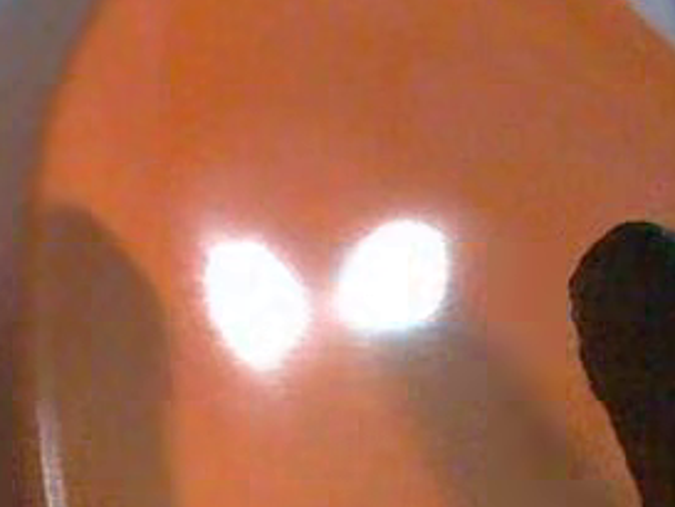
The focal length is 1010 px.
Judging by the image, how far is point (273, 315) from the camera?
0.13 m

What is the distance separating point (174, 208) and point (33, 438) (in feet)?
0.15

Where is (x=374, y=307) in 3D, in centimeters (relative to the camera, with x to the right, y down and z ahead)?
(0.5, 0.8, 14.7)

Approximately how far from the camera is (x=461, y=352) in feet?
0.50

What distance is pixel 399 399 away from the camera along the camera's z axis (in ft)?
0.46

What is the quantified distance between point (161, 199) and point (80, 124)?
0.051 ft

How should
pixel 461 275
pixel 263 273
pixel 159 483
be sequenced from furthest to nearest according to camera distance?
pixel 461 275 → pixel 263 273 → pixel 159 483

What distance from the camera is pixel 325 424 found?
0.13 m

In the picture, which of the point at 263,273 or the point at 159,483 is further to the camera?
the point at 263,273

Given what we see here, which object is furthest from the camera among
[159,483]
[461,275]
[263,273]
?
[461,275]

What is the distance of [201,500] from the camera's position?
11.0 centimetres

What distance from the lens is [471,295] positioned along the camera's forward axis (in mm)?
162

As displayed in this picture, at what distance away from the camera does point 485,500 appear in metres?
0.14

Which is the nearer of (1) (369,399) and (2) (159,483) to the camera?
(2) (159,483)

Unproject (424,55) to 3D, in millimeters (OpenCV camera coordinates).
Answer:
(15, -35, 184)

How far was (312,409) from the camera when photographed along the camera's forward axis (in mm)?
129

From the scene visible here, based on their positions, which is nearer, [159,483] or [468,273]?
[159,483]

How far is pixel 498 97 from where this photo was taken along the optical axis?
195mm

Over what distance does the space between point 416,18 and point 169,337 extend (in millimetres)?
93

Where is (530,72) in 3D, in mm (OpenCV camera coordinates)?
(37, -35, 204)
